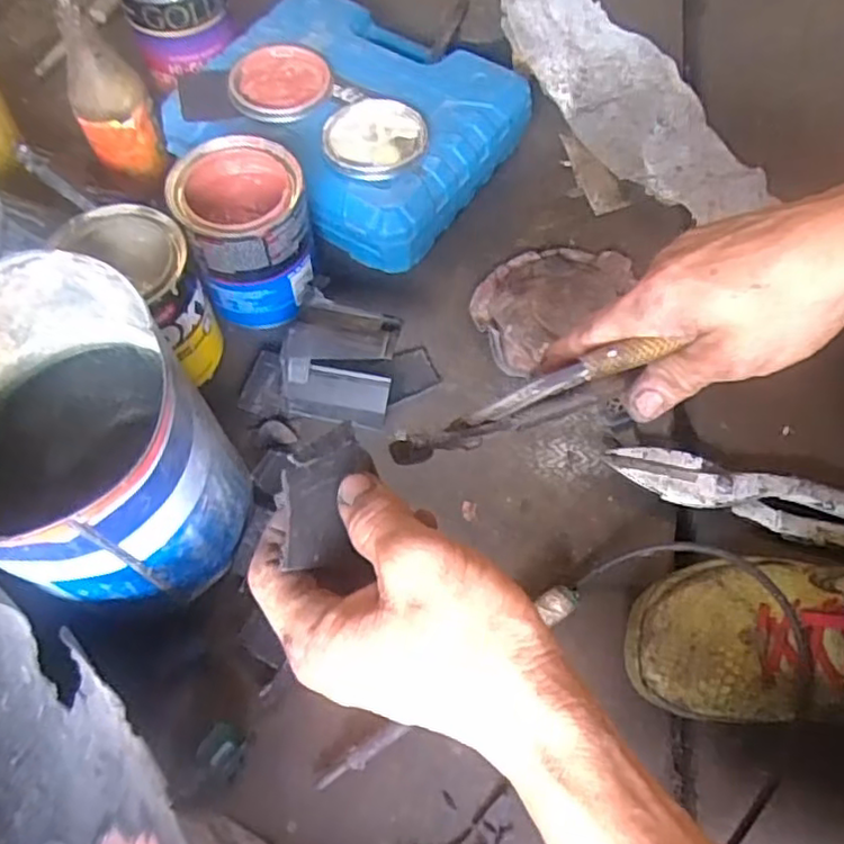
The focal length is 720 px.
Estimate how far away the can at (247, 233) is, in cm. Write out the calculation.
Edges: (242, 135), (242, 327)
Actual span ~ 15.8 cm
Span in the image = 327 - 135 = 192 px
Distance = focal length * actual span / span in the image = 720 * 15.8 / 192 = 59.2 cm
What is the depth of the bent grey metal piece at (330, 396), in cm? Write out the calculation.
Edges: (282, 385), (387, 404)
Actual span ~ 8.7 cm
Span in the image = sqrt((387 - 282)**2 + (404 - 385)**2) = 107 px
Distance = focal length * actual span / span in the image = 720 * 8.7 / 107 = 58.5 cm
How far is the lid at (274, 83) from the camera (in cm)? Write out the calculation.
Edges: (228, 83), (333, 83)
Actual span ~ 9.6 cm
Span in the image = 333 - 228 = 105 px
Distance = focal length * actual span / span in the image = 720 * 9.6 / 105 = 65.8 cm
